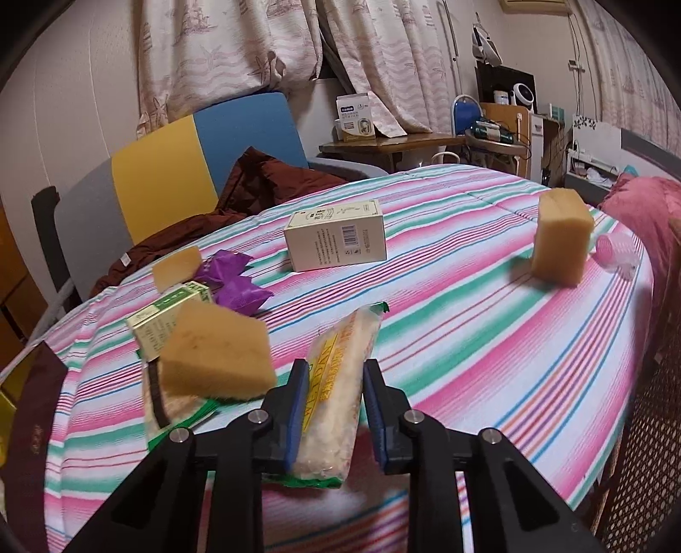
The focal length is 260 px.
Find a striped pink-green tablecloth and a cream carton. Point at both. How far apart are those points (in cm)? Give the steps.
Striped pink-green tablecloth: pixel (468, 319), depth ≈ 17.1 cm
Cream carton: pixel (336, 240), depth ≈ 24.9 cm
Difference across the image ≈ 11.8 cm
Depth difference = 24.9 - 17.1 = 7.8 cm
Distance = sqrt(difference across the image^2 + depth difference^2) = sqrt(11.8^2 + 7.8^2) = 14.1 cm
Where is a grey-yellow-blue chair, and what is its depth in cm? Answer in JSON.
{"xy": [170, 170], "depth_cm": 73.9}
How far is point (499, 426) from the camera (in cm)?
10.6
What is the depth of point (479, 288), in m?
0.195
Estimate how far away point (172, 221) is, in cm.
80.8
